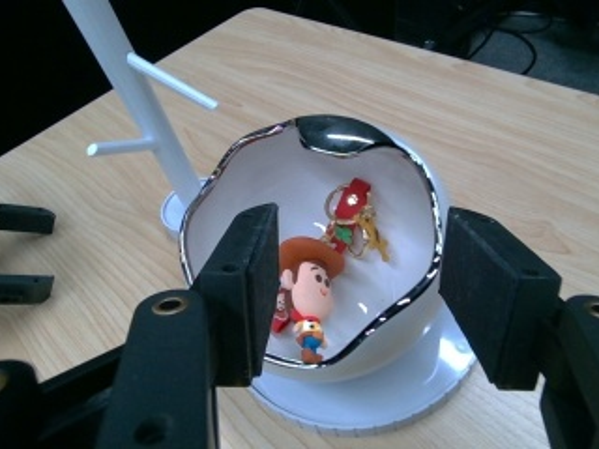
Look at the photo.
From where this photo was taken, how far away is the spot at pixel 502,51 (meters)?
~1.503 meters.
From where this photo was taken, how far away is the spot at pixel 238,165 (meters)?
~0.226 meters.
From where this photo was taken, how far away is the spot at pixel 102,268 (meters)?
~0.323 meters.
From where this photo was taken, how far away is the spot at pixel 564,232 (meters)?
~0.260 meters.
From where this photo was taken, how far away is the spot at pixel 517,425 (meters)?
~0.199 meters.
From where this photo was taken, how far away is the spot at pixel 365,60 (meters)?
~0.439 meters.
